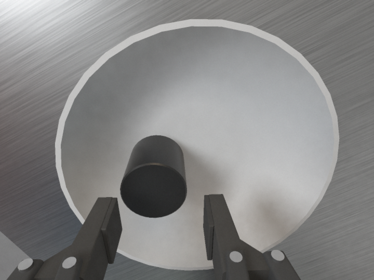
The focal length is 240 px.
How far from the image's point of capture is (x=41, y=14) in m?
0.139

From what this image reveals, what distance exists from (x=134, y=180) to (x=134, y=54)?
6.7 centimetres

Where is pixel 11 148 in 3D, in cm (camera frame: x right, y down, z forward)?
(-12.5, 0.6, 17.1)

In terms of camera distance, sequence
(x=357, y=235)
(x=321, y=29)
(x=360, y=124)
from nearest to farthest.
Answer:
(x=321, y=29) → (x=360, y=124) → (x=357, y=235)

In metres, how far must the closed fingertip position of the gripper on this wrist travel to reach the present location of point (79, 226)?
0.115

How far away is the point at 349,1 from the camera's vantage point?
0.479 ft

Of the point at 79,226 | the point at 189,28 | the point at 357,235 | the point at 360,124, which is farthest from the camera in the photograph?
the point at 357,235

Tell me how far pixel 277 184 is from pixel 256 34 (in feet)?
0.360

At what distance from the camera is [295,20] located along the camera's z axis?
5.84 inches

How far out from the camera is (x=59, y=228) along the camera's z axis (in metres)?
0.202

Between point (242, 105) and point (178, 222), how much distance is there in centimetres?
10.3

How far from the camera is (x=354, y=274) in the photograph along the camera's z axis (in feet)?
0.820

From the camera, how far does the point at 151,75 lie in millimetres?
143

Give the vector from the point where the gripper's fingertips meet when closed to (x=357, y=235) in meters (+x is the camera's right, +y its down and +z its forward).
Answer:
(0.174, 0.053, 0.101)

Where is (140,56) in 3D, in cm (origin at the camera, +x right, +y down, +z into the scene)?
(-2.4, -4.4, 12.7)

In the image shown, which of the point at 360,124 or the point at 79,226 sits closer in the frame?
the point at 360,124

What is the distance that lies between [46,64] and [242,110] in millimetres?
130

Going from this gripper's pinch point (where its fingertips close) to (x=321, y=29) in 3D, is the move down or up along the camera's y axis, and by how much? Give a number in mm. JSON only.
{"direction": "up", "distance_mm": 108}

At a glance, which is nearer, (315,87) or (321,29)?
(315,87)

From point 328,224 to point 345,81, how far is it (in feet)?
0.431

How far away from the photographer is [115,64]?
0.123 metres

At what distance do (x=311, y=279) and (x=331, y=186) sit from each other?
0.116 meters

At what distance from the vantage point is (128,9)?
0.141m

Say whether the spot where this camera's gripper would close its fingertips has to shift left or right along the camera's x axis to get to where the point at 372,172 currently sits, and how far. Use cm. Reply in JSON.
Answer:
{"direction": "right", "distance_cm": 16.7}

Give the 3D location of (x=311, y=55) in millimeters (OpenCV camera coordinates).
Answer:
(81, -56, 157)

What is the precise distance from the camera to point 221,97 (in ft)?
0.528

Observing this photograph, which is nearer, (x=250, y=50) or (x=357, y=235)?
(x=250, y=50)
